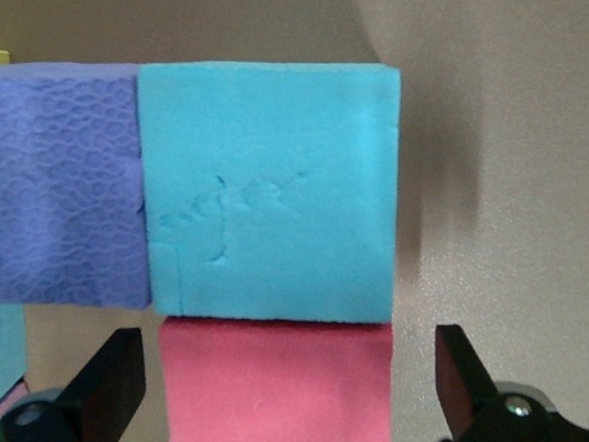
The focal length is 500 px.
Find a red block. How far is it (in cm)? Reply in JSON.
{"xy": [275, 388], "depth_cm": 12.4}
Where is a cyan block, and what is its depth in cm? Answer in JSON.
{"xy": [268, 187], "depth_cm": 11.5}
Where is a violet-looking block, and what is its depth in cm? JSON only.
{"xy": [33, 182], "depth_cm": 11.5}
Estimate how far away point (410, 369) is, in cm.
18.5
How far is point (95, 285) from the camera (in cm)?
11.9
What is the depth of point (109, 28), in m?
0.17
